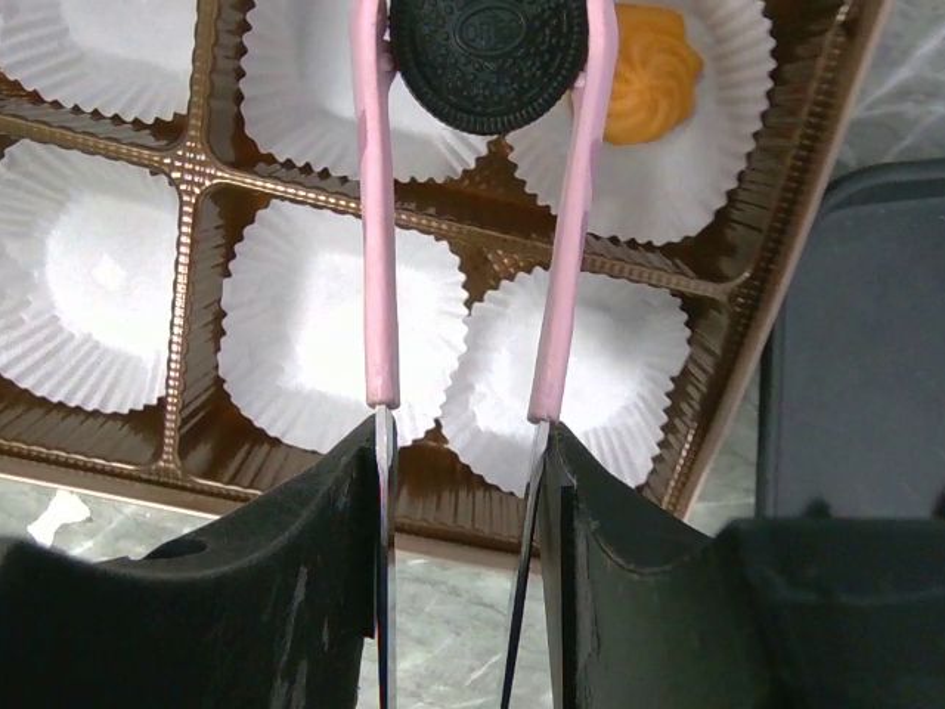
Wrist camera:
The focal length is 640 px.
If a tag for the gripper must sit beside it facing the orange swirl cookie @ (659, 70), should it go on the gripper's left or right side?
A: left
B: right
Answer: B
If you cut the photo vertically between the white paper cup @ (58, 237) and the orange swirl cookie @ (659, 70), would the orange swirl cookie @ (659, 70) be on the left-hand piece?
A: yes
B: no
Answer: B
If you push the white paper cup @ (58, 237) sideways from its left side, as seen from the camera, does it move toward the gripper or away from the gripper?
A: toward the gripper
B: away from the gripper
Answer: A
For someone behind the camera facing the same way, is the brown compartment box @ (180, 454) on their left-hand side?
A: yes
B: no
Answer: A
